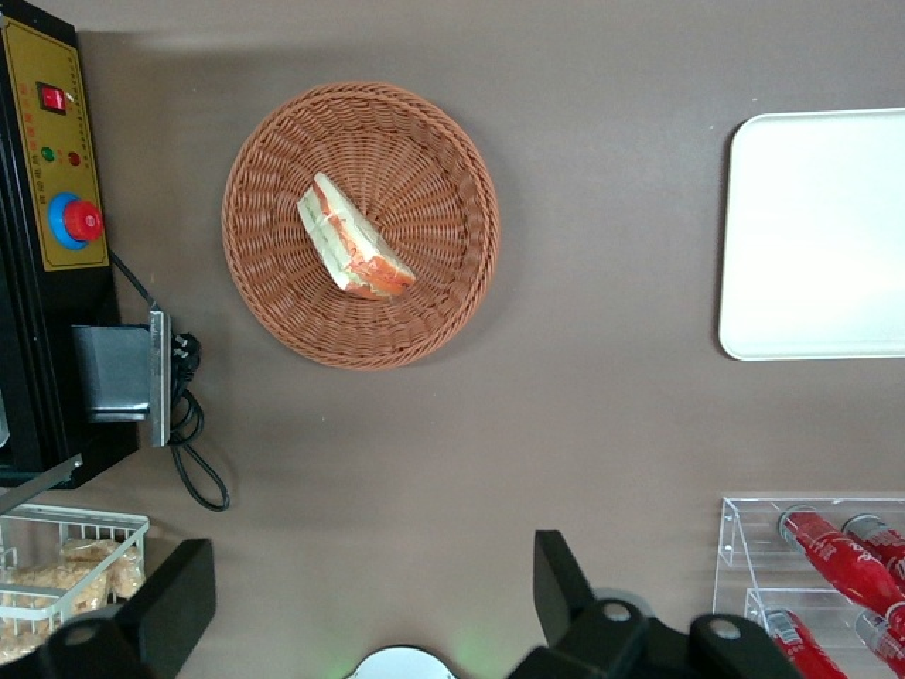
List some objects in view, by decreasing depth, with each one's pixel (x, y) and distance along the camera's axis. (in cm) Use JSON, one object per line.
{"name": "white wire basket", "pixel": [31, 535], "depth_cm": 72.2}
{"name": "clear plastic bin", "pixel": [757, 572], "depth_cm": 68.3}
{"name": "packaged bread", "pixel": [126, 575], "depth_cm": 66.5}
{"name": "packaged bread", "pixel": [94, 596], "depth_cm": 63.5}
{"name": "white tray", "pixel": [815, 253], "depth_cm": 59.9}
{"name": "wicker basket", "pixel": [410, 169], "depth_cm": 59.3}
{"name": "red soda bottle", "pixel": [843, 562], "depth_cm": 56.2}
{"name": "packaged bread", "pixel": [355, 255], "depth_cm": 50.8}

